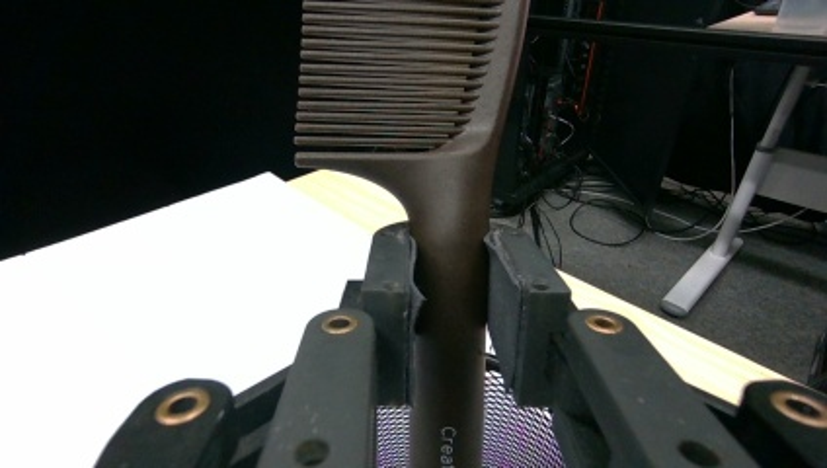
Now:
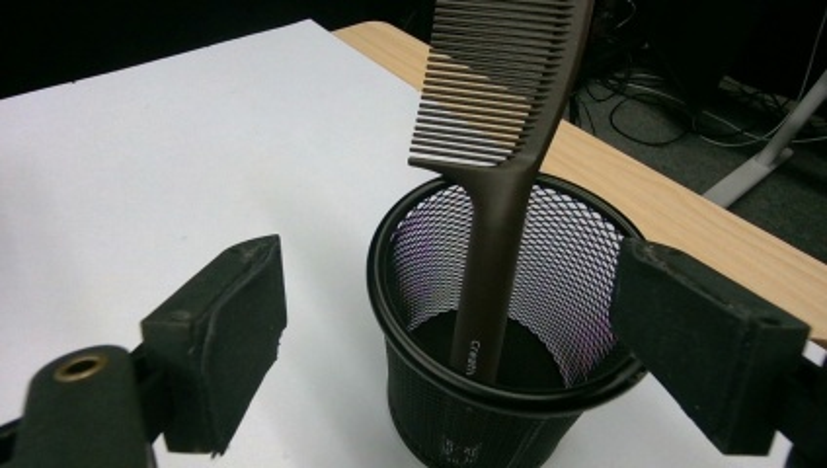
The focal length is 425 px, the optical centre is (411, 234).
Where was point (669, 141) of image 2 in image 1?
[629, 240]
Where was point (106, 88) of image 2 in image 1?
[57, 258]
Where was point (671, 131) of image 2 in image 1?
[629, 231]
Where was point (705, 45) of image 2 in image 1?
[640, 154]
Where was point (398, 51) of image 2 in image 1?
[353, 195]
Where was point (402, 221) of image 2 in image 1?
hidden
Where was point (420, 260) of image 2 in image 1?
hidden
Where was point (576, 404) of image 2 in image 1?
on the gripper
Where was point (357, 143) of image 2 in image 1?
[310, 295]
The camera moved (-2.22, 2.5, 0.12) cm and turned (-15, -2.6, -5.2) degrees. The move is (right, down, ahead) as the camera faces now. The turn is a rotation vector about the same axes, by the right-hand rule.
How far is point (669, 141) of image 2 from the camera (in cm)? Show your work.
Match in image 1: (629, 240)
Lens distortion: small
Without the rotation = (629, 240) rotated by (15, 2.6, 5.2) degrees = (664, 147)
Disparity in y = 147 - 141 = 6 px, too small to triangulate
Estimated depth: about 139.9 cm
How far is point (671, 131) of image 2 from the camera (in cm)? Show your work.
Match in image 1: (629, 231)
Lens distortion: small
Without the rotation = (629, 231) rotated by (15, 2.6, 5.2) degrees = (666, 138)
Disparity in y = 138 - 131 = 7 px, too small to triangulate
Estimated depth: about 143.1 cm
